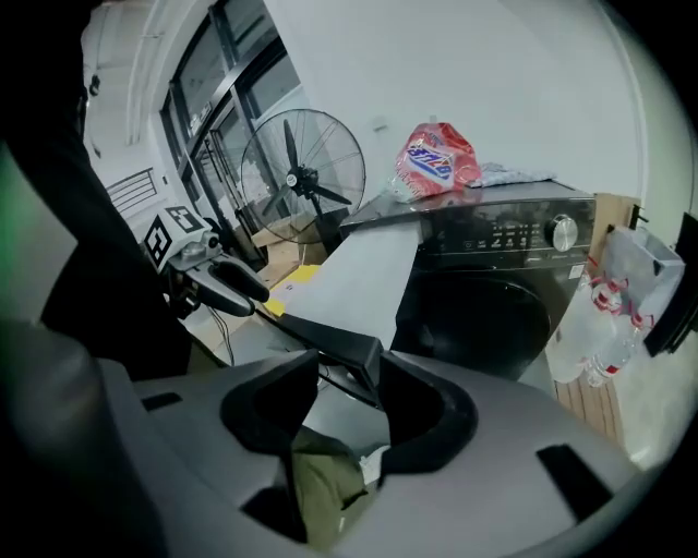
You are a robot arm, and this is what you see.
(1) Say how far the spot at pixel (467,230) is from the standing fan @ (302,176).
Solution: 86.4 centimeters.
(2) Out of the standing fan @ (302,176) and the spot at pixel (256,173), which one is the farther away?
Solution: The spot at pixel (256,173).
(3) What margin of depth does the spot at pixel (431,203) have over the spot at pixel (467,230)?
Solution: 5.3 centimeters.
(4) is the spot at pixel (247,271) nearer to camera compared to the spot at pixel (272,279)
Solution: Yes.
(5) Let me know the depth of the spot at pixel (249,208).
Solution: 201.5 centimeters.
